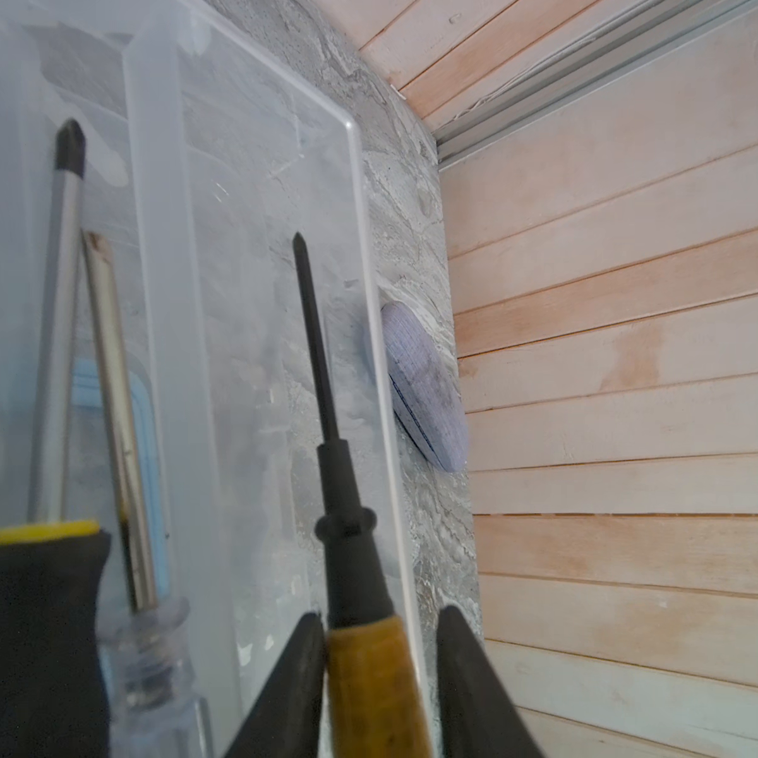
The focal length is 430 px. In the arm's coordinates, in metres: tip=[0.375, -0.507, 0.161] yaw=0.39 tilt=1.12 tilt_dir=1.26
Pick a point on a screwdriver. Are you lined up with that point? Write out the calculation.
Screwdriver: at (368, 690)
Spot straight below the gripper: (376, 637)
Error right in the picture: about -0.010 m
Error up in the picture: about -0.006 m
Picture right, in the arm's axes = (cos(yaw), sin(yaw)) = (cos(0.39), sin(0.39)) = (0.925, 0.380)
Picture up, in the arm's axes = (-sin(yaw), cos(yaw)) = (-0.380, 0.925)
Move = error right * picture right + error up * picture up = -0.010 * (0.925, 0.380) + (-0.006) * (-0.380, 0.925) = (-0.007, -0.009) m
Target = tip + move = (0.375, -0.507) + (-0.007, -0.009) = (0.368, -0.516) m
Distance to move = sqrt((-0.007)^2 + (-0.009)^2) = 0.011 m
Lined up (within 0.02 m)? 0.011 < 0.02, so yes
